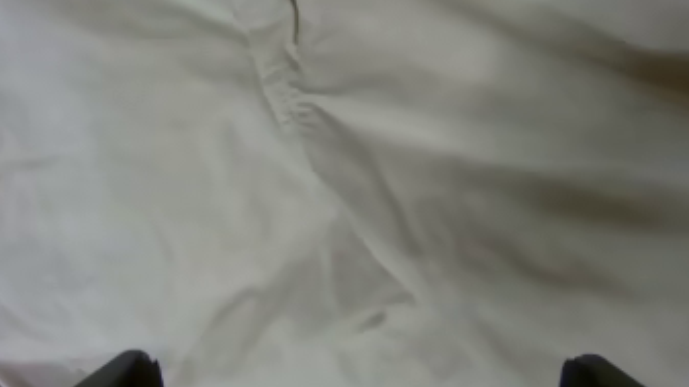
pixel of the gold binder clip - no gold binder clip in view
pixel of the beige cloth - (x=424, y=87)
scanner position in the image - scanner not visible
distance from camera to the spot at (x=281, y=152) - 27.7 centimetres
